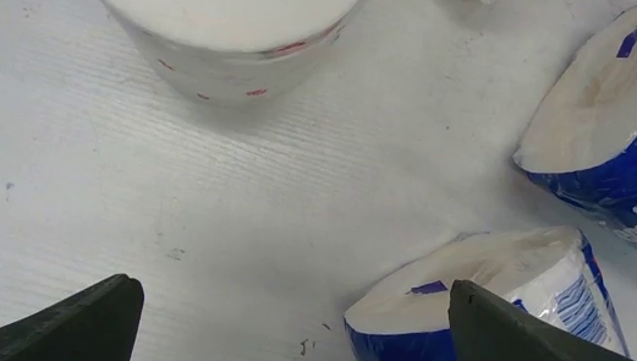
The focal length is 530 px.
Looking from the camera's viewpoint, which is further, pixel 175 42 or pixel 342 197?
pixel 342 197

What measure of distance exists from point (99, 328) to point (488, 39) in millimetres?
251

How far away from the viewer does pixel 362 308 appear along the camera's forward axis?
23.2 centimetres

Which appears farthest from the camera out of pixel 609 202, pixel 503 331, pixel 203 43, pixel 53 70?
pixel 53 70

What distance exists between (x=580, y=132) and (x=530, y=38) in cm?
8.4

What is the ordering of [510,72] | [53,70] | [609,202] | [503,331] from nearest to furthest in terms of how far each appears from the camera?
1. [503,331]
2. [609,202]
3. [53,70]
4. [510,72]

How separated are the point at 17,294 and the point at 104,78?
0.377 feet

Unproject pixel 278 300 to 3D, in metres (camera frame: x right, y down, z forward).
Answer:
(-0.021, 0.063, 0.274)

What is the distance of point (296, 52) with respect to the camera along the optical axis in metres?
0.171

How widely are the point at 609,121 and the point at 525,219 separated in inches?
3.49

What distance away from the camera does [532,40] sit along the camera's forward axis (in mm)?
298

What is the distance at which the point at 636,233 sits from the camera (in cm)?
23.6

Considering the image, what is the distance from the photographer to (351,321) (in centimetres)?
22.9

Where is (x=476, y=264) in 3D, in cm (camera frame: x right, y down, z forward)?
(6.5, 3.5, 21.8)

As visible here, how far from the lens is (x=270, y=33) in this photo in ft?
0.533

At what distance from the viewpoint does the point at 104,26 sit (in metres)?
0.264

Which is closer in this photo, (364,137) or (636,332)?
(364,137)

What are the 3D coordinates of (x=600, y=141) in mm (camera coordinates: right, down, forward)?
(115, -16, 218)

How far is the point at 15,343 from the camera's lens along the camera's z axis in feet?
0.298

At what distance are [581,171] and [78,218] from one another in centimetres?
23.4

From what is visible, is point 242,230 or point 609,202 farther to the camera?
point 242,230

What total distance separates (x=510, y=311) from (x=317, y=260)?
0.171m

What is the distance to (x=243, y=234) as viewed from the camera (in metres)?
0.272
